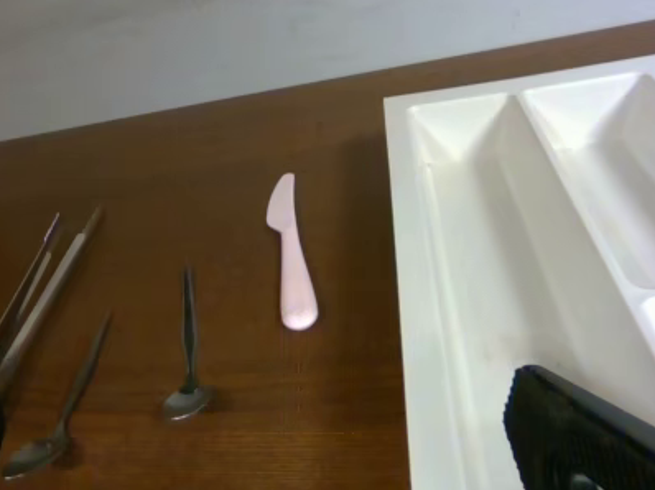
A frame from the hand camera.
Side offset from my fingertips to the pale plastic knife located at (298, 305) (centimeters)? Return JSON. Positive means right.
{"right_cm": 2.4}
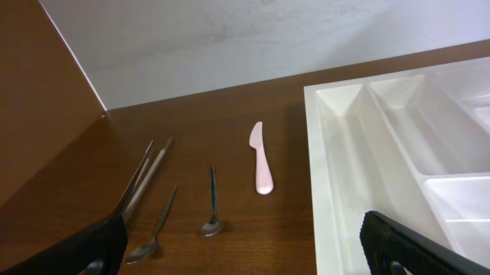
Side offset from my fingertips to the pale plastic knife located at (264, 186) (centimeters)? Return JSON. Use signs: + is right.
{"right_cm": 2.4}
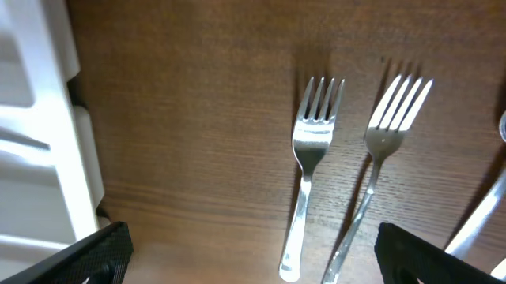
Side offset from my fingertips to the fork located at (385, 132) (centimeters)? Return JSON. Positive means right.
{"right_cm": 8.9}
